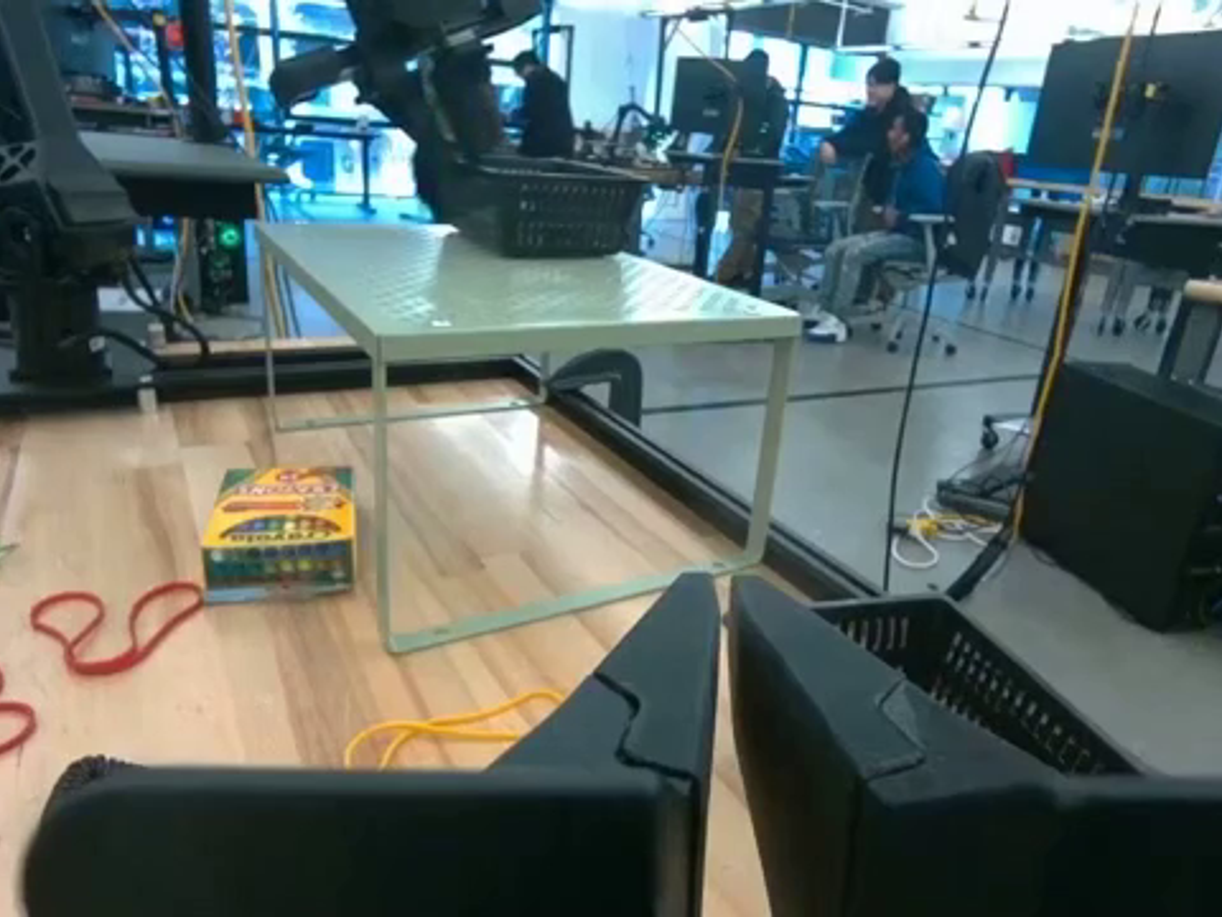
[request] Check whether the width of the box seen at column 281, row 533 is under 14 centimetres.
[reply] Yes.
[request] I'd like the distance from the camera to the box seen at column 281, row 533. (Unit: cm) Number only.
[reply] 43.0
